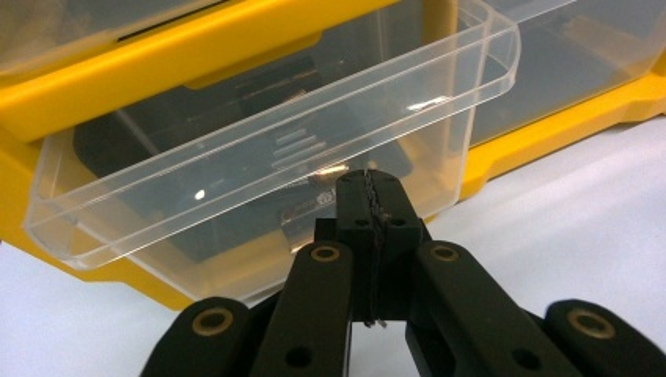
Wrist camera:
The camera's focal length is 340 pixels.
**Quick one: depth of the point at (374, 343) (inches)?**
Close to 5.5 inches.

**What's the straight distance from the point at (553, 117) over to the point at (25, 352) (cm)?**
About 28.2 centimetres.

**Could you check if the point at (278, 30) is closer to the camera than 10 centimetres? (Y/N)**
Y

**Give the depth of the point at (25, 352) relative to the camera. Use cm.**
About 16.8 centimetres.

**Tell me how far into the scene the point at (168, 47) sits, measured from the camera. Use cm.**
Looks like 7.8 centimetres.

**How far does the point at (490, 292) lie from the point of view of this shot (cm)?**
I'd estimate 6.0 centimetres.

